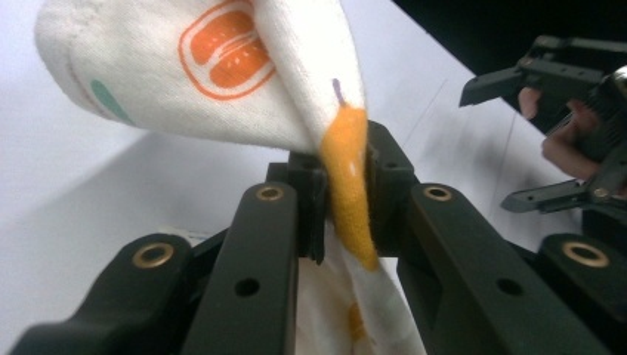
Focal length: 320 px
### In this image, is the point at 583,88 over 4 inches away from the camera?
yes

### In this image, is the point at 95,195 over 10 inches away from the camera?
no

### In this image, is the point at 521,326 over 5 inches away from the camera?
no

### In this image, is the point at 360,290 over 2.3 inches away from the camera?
yes

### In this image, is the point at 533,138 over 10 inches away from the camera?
yes

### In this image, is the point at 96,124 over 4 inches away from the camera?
yes

